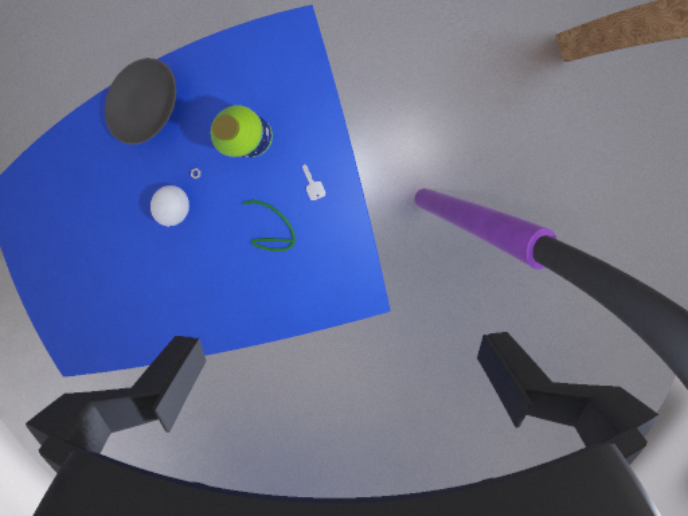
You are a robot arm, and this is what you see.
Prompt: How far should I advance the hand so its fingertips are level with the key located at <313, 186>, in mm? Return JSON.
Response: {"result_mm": 422}

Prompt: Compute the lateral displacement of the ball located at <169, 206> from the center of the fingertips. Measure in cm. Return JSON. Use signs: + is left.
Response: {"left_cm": 26.0}

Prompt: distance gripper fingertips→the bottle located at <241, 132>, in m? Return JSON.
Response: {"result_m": 0.323}

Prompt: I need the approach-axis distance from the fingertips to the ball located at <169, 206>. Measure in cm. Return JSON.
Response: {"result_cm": 34.6}

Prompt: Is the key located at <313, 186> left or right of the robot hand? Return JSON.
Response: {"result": "left"}

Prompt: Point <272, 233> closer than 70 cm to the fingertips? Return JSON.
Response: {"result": true}

